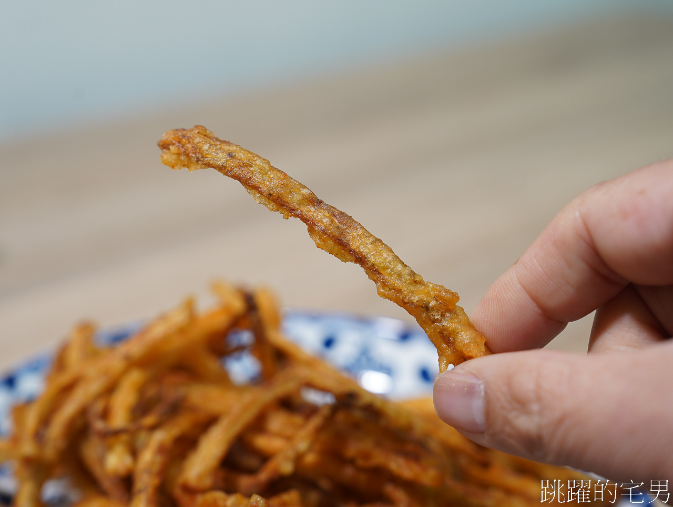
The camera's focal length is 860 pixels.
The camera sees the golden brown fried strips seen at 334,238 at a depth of 152 mm.
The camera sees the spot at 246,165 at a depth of 156 mm.
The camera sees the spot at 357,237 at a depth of 153 mm.
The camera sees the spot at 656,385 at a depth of 131 mm.
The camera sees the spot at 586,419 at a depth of 137 mm.
